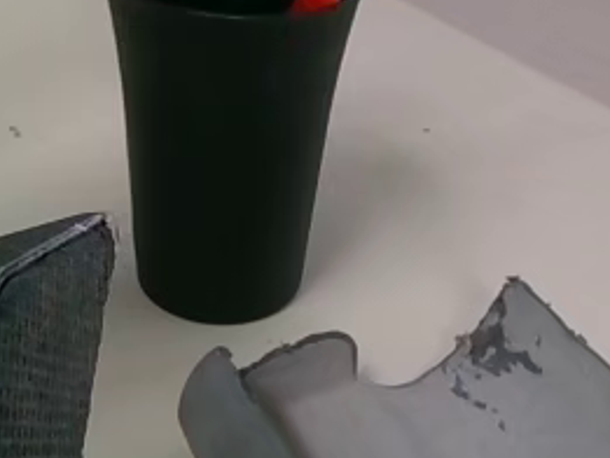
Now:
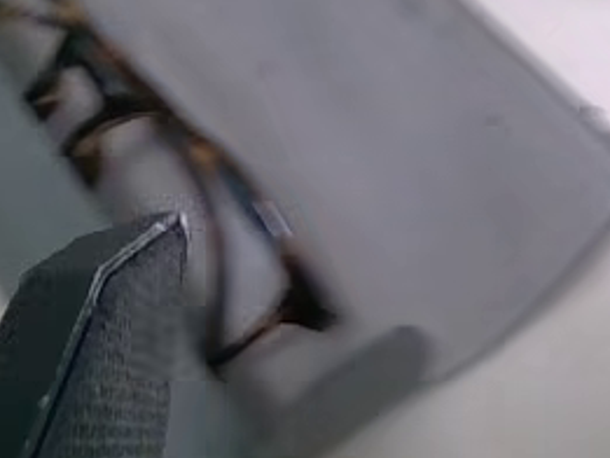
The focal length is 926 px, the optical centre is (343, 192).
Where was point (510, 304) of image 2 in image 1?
out of view
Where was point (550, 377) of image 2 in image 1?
out of view
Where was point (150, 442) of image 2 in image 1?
on the gripper
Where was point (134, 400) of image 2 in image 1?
on the gripper
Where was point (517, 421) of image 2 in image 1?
out of view
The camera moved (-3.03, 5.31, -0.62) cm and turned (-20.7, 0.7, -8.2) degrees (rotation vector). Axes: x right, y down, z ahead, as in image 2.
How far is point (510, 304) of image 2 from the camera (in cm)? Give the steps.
Same point in image 1: out of view, so can't triangulate
Depth by eye ≈ 19.5 cm
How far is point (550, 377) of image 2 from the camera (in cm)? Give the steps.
Same point in image 1: out of view, so can't triangulate
Depth by eye ≈ 18.5 cm
